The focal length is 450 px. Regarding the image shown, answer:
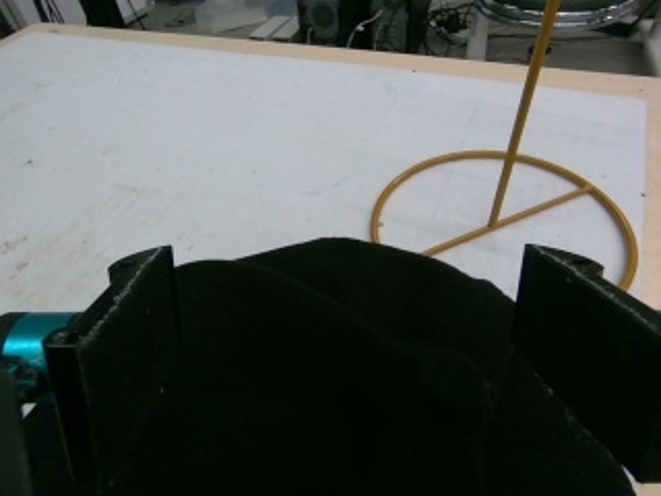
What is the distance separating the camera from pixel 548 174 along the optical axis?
1.081ft

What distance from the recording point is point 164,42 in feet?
1.90

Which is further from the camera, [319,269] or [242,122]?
[242,122]

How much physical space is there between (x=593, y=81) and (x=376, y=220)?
264 millimetres

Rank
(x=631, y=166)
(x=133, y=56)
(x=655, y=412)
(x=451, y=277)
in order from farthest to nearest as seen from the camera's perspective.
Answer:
(x=133, y=56)
(x=631, y=166)
(x=451, y=277)
(x=655, y=412)

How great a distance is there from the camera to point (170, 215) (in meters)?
0.33

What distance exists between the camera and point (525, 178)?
328 millimetres

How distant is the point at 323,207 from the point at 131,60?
1.245 ft

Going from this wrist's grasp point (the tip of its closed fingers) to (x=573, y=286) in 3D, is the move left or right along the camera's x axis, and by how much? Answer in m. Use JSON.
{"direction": "right", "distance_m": 0.044}

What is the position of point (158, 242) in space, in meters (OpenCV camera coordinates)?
(-0.124, -0.004, 0.315)

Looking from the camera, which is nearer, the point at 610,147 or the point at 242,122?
the point at 610,147

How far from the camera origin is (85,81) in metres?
0.51

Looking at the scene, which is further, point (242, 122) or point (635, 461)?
point (242, 122)

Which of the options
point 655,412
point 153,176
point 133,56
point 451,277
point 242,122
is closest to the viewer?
point 655,412

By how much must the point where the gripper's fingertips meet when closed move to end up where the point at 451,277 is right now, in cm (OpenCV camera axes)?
(4.8, 0.6, 7.4)

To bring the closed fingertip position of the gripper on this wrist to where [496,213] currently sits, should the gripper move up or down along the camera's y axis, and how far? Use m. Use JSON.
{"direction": "up", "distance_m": 0.028}

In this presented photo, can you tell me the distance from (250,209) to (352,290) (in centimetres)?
16.3

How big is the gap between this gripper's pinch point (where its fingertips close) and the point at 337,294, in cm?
7.8

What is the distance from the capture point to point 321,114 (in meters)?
0.41

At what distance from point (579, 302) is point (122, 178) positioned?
0.37 m

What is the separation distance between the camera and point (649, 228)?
0.953ft

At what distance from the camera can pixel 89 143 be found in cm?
41.5

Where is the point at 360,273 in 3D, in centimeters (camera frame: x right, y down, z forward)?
(1.2, 1.1, 19.5)

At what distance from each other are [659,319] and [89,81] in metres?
0.59

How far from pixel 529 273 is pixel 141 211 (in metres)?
0.31

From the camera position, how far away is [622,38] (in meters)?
1.76

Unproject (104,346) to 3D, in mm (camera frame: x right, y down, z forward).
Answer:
(-35, 15, 66)
